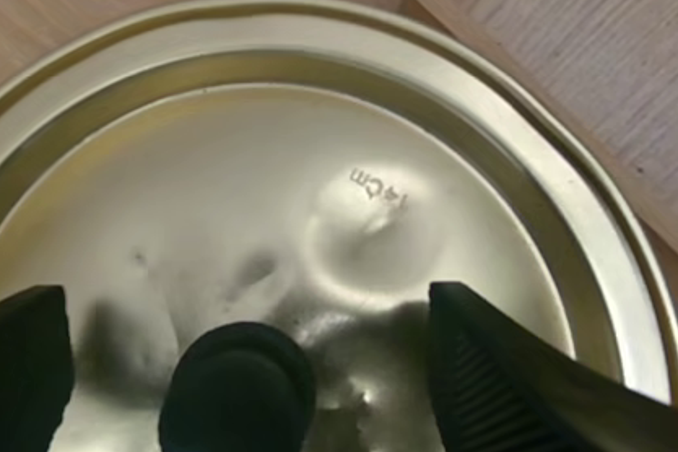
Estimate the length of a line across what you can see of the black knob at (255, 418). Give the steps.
True span ≈ 2.3 cm
Opposite edges: (167, 390), (304, 435)
Span in the image = √((304 - 167)² + (435 - 390)²) = 144 px
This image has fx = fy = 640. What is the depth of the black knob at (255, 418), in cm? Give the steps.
Depth = focal length × true span / span in the image = 640 × 2.3 / 144 = 10.2 cm
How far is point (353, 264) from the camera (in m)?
0.133
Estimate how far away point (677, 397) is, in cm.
12.3
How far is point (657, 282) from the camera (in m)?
0.126
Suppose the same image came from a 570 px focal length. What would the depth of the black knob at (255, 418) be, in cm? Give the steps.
Depth = focal length × true span / span in the image = 570 × 2.3 / 144 = 9.1 cm
